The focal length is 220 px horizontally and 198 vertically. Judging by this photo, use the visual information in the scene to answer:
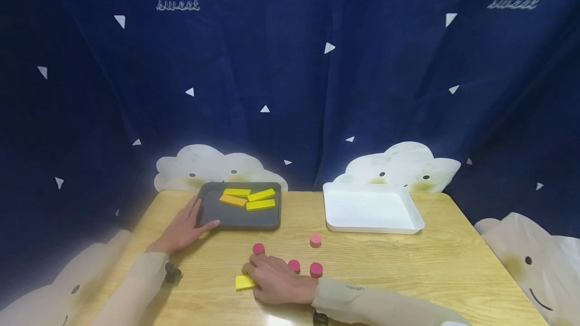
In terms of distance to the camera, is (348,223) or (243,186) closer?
(348,223)

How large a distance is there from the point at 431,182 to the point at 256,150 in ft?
1.86

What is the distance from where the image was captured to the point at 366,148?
64.1 cm

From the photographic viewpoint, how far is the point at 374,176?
0.70 meters

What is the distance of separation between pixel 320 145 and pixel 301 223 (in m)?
0.26

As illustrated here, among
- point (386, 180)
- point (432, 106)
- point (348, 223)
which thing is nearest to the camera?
point (432, 106)

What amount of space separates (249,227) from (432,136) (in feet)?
1.92

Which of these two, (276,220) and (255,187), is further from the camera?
(255,187)

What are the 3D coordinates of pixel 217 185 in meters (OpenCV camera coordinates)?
(-0.240, 0.089, 0.750)

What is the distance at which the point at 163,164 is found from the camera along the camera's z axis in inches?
26.93

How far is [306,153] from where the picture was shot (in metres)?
0.65

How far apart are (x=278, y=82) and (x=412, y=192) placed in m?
0.60

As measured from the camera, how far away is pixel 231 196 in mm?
706

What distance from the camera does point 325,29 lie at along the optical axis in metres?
0.41

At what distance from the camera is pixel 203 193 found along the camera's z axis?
73.6 cm

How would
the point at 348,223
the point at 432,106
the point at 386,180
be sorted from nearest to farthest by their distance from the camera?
the point at 432,106 → the point at 348,223 → the point at 386,180

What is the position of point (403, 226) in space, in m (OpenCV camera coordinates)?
(0.327, 0.200, 0.610)

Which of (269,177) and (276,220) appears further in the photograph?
(269,177)

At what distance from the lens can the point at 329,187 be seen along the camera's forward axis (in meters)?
0.71

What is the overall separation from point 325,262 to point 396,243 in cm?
20.7

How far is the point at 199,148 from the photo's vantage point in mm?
616

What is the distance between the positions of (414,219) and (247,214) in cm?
48.7

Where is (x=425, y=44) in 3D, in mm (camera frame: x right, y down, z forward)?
(276, -262, 434)
